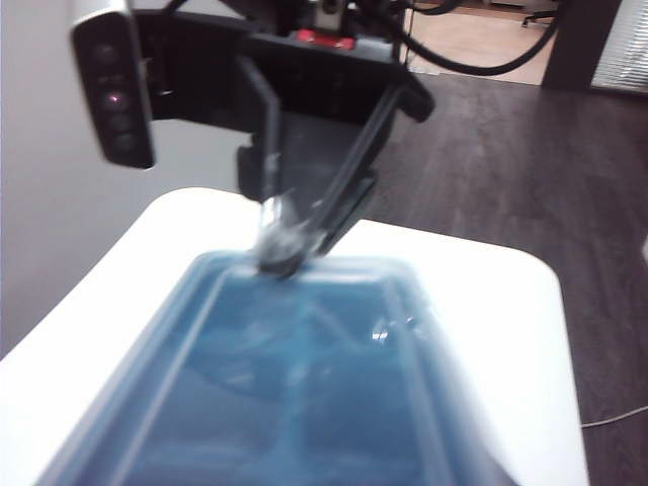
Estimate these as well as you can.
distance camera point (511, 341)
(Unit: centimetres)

Its depth is about 40 cm.

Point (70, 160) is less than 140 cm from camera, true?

Yep.

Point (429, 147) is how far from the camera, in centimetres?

Looks like 211 cm.

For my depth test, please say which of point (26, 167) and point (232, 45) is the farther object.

Point (26, 167) is further away.

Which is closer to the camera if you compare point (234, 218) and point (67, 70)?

Point (234, 218) is nearer the lens.

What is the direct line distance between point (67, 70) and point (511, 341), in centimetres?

About 76 cm.

